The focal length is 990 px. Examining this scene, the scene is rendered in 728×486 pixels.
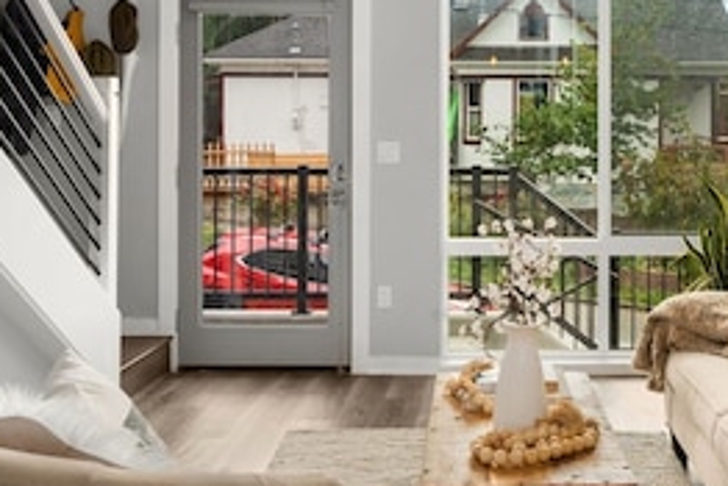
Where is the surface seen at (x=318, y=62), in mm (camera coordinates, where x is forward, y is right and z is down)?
(4959, -224, -913)

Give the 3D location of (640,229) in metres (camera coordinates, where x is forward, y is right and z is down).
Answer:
(4.95, 1.42, -0.07)

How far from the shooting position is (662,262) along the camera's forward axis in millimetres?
4940

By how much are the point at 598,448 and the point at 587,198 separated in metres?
2.66

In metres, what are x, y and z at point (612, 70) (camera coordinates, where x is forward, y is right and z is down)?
(4.87, 1.27, -0.88)

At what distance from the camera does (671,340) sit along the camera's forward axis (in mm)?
3496

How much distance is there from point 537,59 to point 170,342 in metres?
2.30

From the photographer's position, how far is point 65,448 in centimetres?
168

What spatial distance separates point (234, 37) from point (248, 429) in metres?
1.94

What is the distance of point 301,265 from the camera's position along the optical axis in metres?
5.12

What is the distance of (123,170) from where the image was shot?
5069mm

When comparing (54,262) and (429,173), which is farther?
(429,173)

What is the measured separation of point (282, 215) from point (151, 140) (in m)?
0.74

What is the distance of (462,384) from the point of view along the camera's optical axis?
2.95 metres

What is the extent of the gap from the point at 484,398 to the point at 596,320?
2.41m

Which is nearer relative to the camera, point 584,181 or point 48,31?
point 48,31

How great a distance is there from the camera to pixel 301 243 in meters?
5.11

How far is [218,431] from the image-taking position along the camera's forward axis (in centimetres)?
422

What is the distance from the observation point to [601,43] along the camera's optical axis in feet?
16.0

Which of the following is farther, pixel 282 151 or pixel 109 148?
pixel 282 151

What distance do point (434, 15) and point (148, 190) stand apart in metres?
1.66
